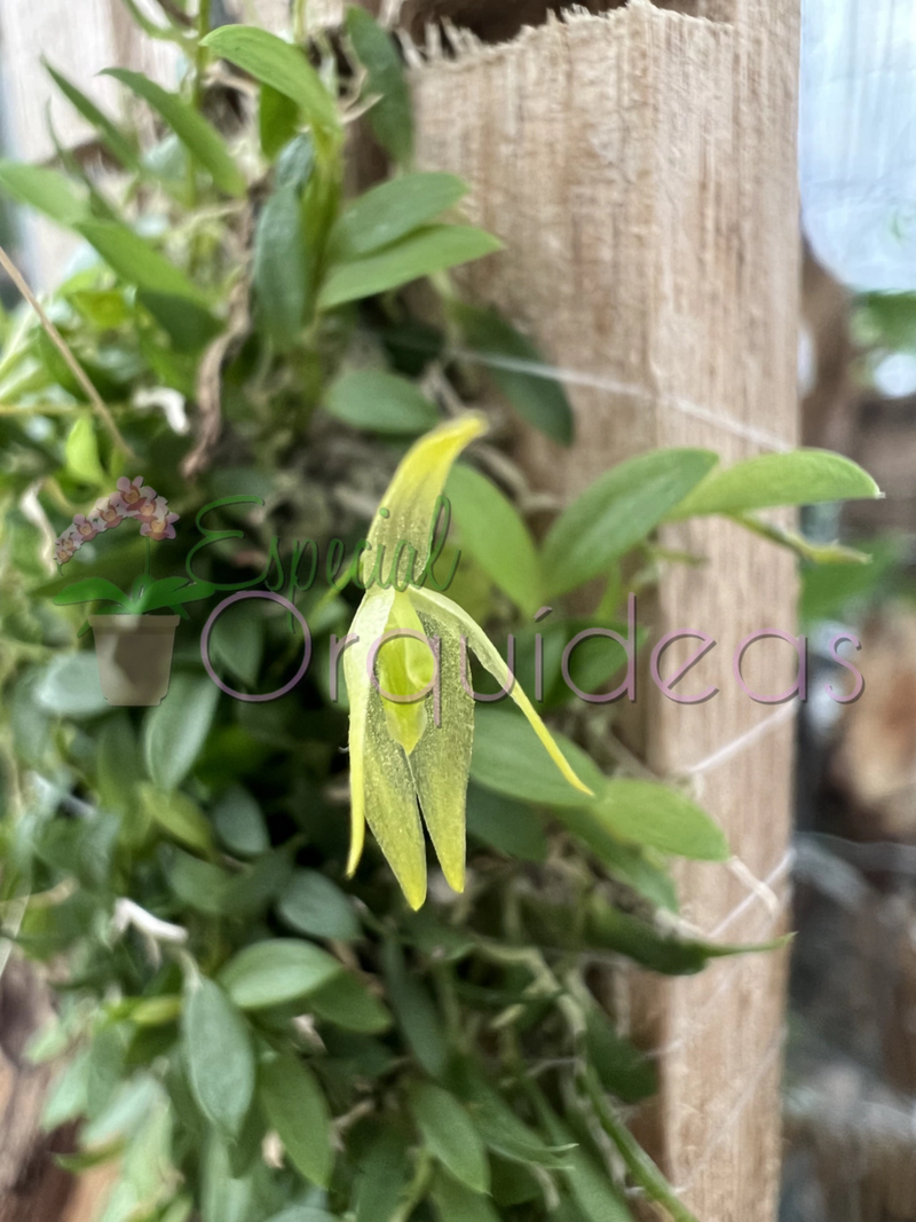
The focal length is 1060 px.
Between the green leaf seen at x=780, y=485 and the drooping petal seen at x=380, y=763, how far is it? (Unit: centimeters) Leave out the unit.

4.8

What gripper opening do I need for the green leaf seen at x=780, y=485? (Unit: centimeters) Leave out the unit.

0.4

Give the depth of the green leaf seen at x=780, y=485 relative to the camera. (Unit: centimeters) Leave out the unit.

9.0

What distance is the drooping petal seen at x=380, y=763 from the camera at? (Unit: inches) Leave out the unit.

2.3

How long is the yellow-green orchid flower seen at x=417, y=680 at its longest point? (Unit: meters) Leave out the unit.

0.026

